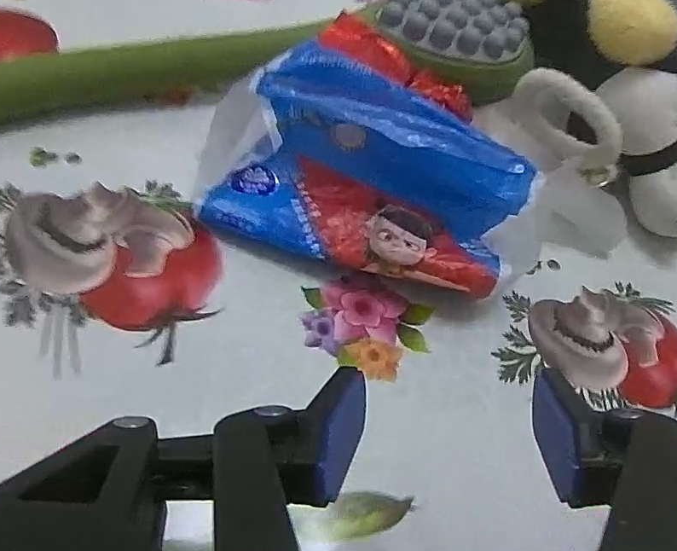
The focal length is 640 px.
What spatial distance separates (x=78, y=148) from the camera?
0.964 ft

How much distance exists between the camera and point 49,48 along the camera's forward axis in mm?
326

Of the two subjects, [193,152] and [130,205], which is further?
[193,152]

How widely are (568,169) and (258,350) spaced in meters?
0.194

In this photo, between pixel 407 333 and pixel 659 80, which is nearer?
pixel 407 333

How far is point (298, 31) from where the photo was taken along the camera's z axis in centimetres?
34.1

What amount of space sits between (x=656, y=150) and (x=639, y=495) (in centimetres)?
31.4

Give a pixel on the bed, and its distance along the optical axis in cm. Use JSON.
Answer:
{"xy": [26, 382], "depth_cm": 22.7}

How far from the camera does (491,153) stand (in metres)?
0.272

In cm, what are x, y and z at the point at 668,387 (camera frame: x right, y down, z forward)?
(17.0, 6.1, 29.9)

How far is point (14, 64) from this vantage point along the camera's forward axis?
0.917 feet

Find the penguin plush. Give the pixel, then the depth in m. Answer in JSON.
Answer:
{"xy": [632, 24], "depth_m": 0.312}

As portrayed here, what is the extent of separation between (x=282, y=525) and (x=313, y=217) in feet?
0.707

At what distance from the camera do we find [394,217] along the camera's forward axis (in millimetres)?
287

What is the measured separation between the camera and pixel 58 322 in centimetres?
24.4

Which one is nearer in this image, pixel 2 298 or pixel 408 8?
pixel 2 298

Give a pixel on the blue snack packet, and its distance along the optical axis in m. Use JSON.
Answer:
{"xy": [367, 177], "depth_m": 0.288}

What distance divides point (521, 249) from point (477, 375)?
0.061 m

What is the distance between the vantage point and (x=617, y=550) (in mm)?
61

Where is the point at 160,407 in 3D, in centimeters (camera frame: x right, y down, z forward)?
(-6.9, 5.1, 23.7)
